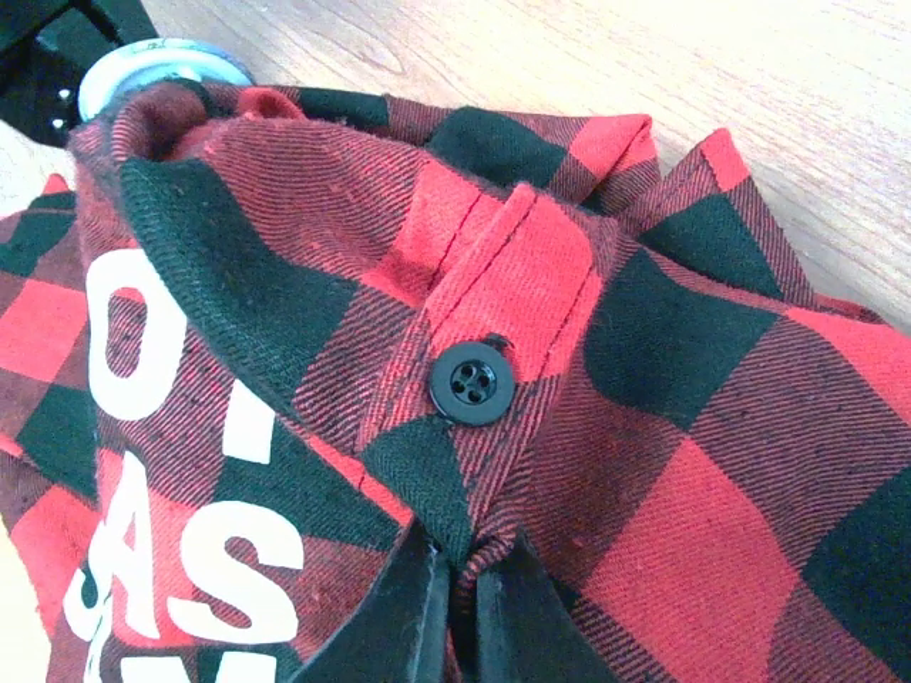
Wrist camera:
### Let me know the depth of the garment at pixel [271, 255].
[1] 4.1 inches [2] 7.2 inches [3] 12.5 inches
1

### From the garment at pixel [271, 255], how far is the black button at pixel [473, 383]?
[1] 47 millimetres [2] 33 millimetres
1

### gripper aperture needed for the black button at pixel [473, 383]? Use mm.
13 millimetres.

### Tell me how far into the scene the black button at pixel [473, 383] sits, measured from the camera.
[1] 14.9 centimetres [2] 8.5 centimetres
2

